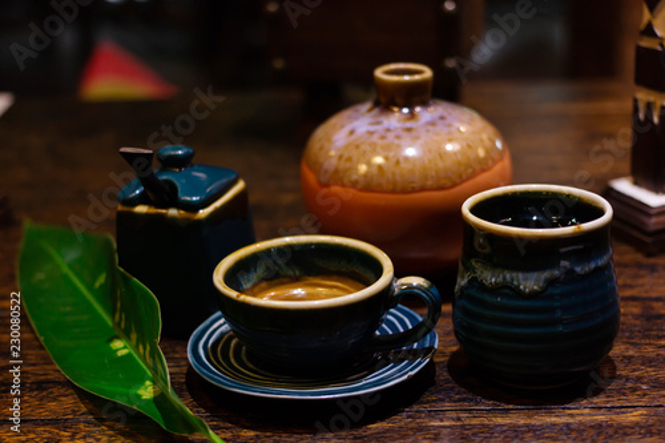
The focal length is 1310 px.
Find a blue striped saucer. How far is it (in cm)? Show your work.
Location: (262, 382)
Opposite edges: (193, 366), (430, 358)
Apparent span = sqrt((430 - 193)^2 + (366 - 358)^2) = 237 px
Actual span ≈ 13.3 cm
Depth = focal length * actual span / apparent span = 1310 * 13.3 / 237 = 73.5 cm
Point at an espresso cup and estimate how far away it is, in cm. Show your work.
Location: (327, 307)
Opposite edges: (218, 297), (439, 307)
Apparent span = sqrt((439 - 218)^2 + (307 - 297)^2) = 221 px
Actual span ≈ 12.2 cm
Depth = focal length * actual span / apparent span = 1310 * 12.2 / 221 = 72.3 cm
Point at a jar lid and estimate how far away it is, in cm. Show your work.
Location: (174, 180)
Opposite edges: (123, 188), (237, 181)
Apparent span = sqrt((237 - 123)^2 + (188 - 181)^2) = 114 px
Actual span ≈ 7.0 cm
Depth = focal length * actual span / apparent span = 1310 * 7.0 / 114 = 80.4 cm
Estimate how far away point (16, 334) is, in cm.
82.4
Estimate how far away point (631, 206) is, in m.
0.934
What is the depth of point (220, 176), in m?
0.821
